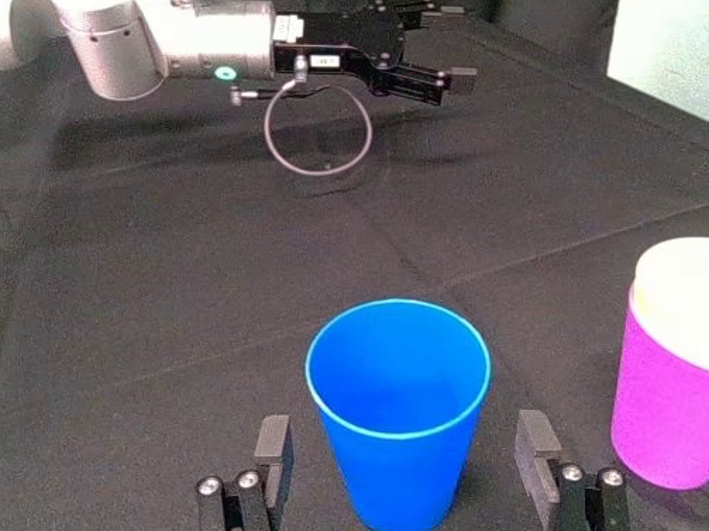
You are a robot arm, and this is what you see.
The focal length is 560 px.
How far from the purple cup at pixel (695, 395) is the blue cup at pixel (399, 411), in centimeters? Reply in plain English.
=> It's about 11.6 centimeters.
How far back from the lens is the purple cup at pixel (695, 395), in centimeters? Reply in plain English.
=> 18.7 centimeters or so.
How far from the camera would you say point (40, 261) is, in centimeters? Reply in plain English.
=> The camera is 39.7 centimeters from point (40, 261).
